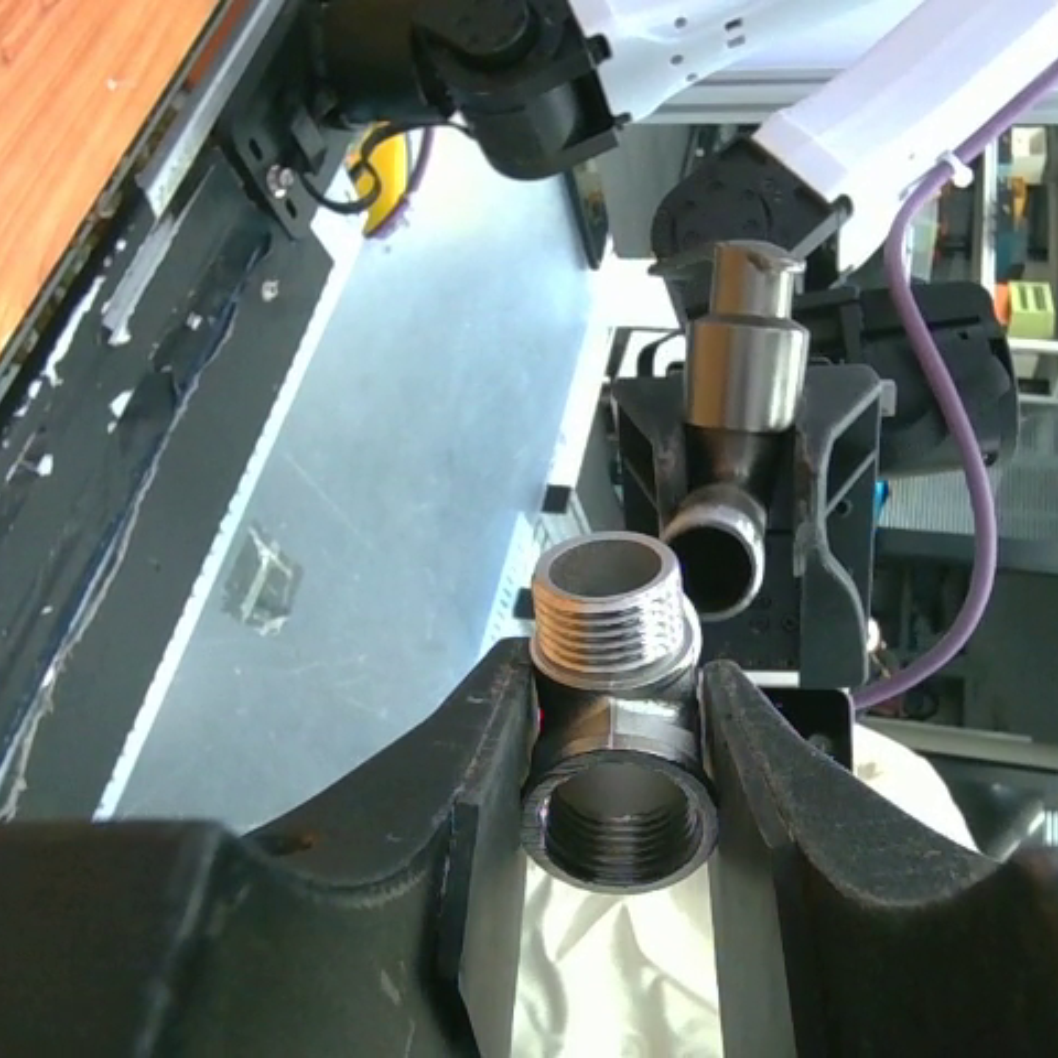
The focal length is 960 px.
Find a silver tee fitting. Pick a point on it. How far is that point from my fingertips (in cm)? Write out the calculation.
Where the fingertips would meet: at (618, 657), depth: about 14.9 cm
Silver tee fitting: at (616, 799), depth: about 12.8 cm
Forward = object depth - fingertip depth = 12.8 - 14.9 = -2.1 cm
Right of the fingertips: about 0.0 cm
Down from the fingertips: about 1.6 cm
Total distance = sqrt(forward^2 + right^2 + down^2) = sqrt((-2.1)^2 + 0.0^2 + 1.6^2) = 2.6 cm
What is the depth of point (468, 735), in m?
0.099
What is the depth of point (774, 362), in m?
0.216
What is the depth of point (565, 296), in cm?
91.3
